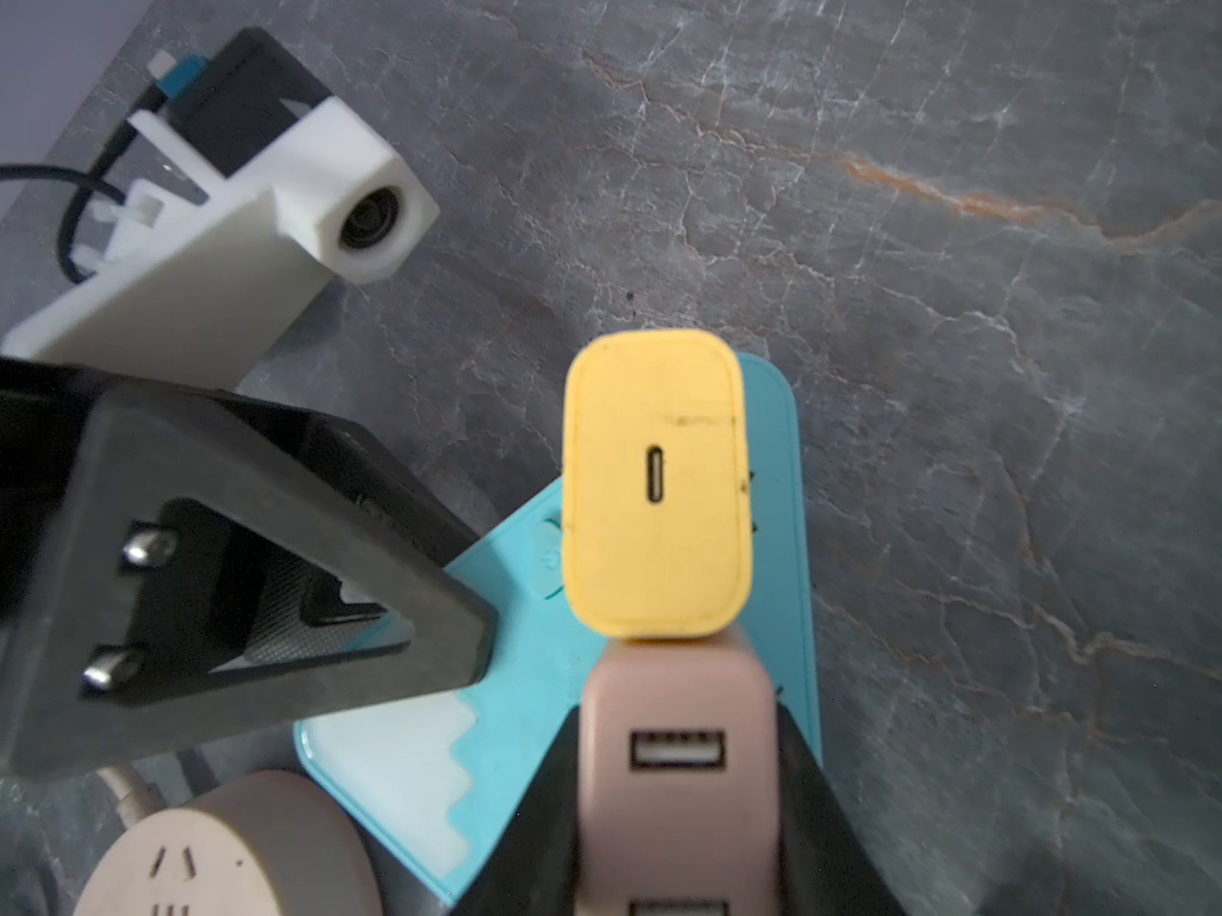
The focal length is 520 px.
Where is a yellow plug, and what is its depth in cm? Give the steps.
Location: (656, 484)
Edge pixels: (563, 486), (748, 482)
Apparent size = sqrt((748 - 563)**2 + (486 - 482)**2) = 185 px
True size ~ 2.6 cm
Depth = focal length * true size / apparent size = 520 * 2.6 / 185 = 7.3 cm
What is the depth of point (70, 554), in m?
0.088
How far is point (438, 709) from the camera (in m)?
0.116
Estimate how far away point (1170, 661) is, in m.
0.111
